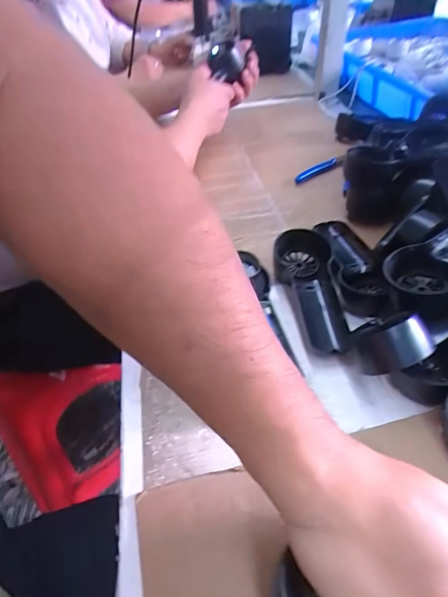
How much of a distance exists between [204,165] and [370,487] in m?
0.573

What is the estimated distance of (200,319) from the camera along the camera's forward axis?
0.171m

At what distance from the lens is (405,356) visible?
30.6 centimetres

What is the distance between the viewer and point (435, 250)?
355mm

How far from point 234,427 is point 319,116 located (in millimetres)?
726

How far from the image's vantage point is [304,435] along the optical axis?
0.589 ft

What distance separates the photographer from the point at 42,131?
204 millimetres

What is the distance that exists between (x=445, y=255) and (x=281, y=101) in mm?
644

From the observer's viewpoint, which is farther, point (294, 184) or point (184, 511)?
point (294, 184)

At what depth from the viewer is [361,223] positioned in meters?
0.521

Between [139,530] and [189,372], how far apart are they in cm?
15.6

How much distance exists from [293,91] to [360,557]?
3.146 ft

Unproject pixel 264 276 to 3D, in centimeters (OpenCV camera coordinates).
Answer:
(3.8, -2.0, 38.4)

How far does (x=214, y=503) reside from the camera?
0.278 m

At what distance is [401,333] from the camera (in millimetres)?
307

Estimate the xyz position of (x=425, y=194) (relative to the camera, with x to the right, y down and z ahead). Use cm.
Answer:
(22.4, -11.6, 45.4)

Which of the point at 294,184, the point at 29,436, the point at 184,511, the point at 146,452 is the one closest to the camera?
the point at 184,511

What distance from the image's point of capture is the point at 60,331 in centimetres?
59.9

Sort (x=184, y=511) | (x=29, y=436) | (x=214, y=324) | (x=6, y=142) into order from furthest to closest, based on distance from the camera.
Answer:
(x=29, y=436) > (x=184, y=511) > (x=6, y=142) > (x=214, y=324)

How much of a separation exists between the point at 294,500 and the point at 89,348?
0.501 meters

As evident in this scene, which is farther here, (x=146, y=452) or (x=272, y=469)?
(x=146, y=452)

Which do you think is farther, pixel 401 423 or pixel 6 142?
pixel 401 423

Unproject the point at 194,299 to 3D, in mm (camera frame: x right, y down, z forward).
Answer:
(-12, 1, 170)
